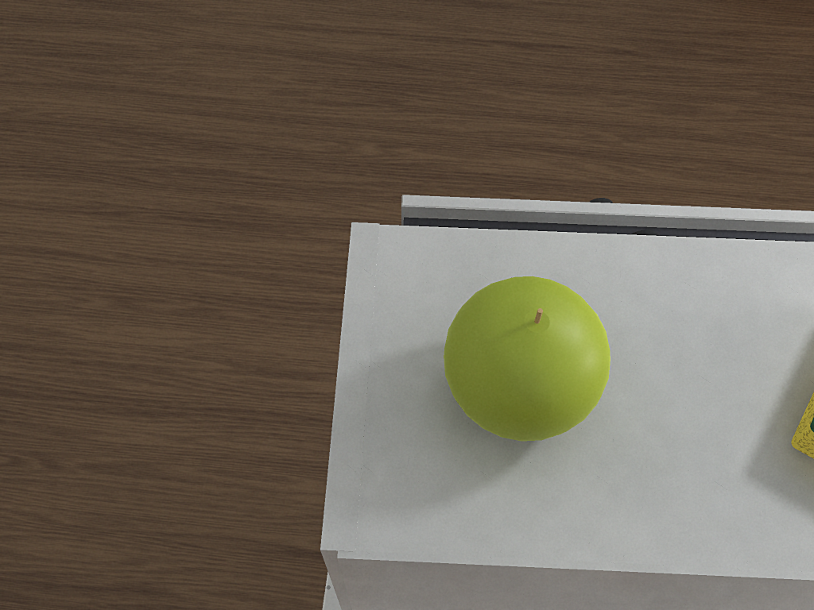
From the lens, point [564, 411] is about 14.9 inches away.
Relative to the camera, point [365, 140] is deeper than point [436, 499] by 71.1 inches.
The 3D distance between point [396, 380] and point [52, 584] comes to 57.9 inches.
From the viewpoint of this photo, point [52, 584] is 64.0 inches away.
